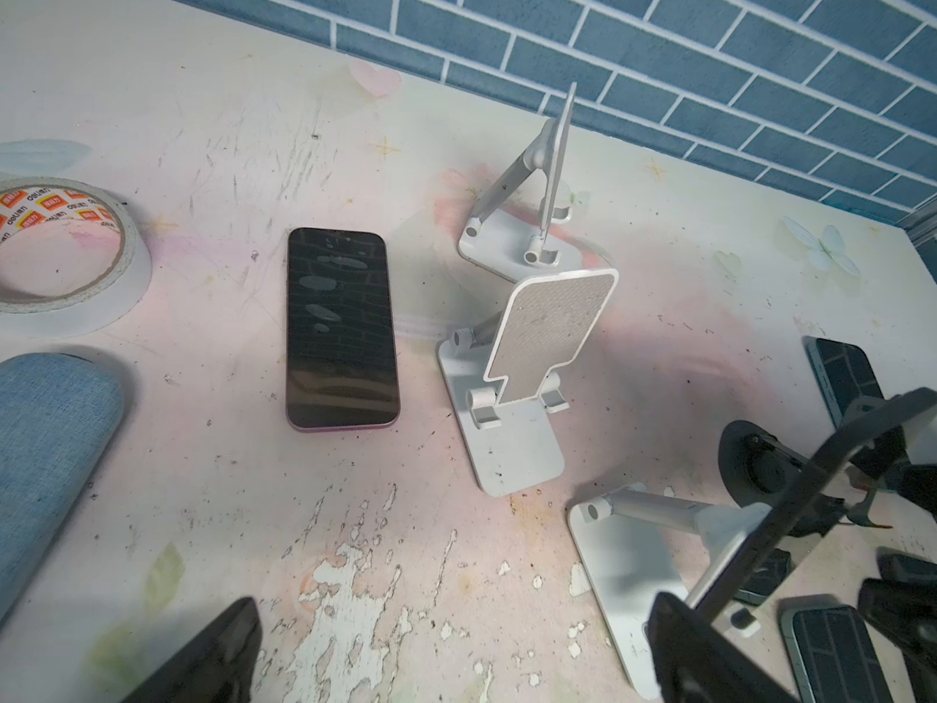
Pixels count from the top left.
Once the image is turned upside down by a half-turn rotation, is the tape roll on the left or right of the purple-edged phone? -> Right
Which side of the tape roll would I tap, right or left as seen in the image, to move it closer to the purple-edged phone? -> Left
